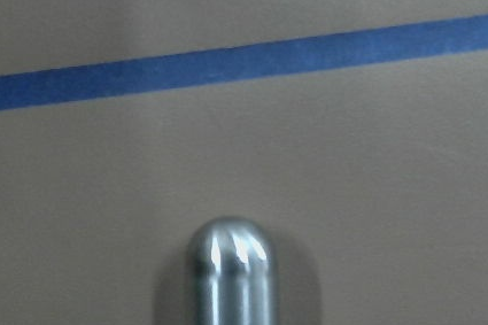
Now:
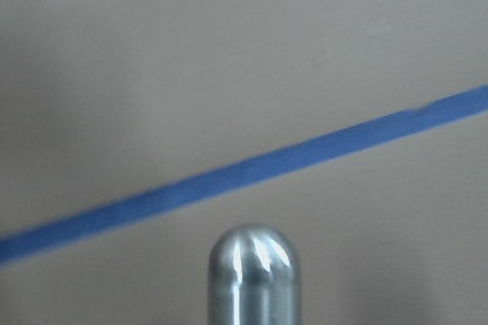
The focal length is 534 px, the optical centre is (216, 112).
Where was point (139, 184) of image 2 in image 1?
[330, 21]
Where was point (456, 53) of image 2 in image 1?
out of view
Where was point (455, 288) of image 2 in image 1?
out of view
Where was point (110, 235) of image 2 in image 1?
[280, 80]
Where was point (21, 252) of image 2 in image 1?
[161, 79]
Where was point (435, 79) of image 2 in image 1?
out of view
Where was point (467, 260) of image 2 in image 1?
out of view
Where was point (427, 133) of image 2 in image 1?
out of view
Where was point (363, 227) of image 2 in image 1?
out of view
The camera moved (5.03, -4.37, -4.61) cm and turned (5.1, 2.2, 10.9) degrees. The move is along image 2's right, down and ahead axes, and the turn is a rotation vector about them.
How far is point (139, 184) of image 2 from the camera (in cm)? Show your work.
Match in image 1: (330, 21)
Lens distortion: small
With the camera's turn undone = (330, 21) rotated by (-5.1, -2.2, -10.9) degrees = (293, 52)
Parallax in x = 293 - 139 = 154 px
Pixels from centre = 293 - 216 = 77 px
Depth = (focal length * move right - pixels from centre * move ahead) / parallax = (534 * 5.03 - 77 * (-4.61)) / 154 = (2686.02 - (-354.97)) / 154 = 3040.99 / 154 = 19.7 cm
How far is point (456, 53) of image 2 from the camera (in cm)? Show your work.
Match in image 1: out of view, so can't triangulate
Depth by eye: about 20.1 cm
